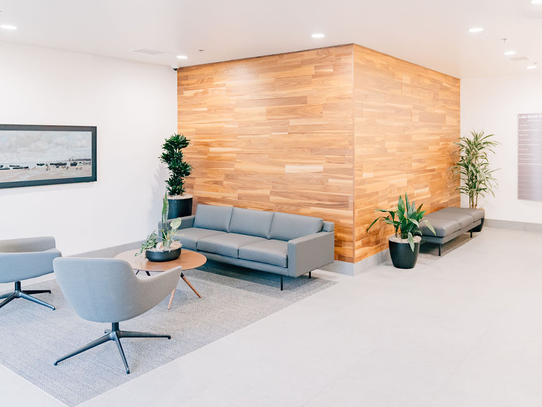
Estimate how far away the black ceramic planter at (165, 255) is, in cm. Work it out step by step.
Opposite edges: (145, 256), (180, 254)
Real size ≈ 37.0 cm
Size in pixels = √((180 − 145)² + (256 − 254)²) = 35 px
Focal length ≈ 460 px
Depth = focal length × real size ÷ size in pixels = 460 × 37.0 ÷ 35 = 486.3 cm
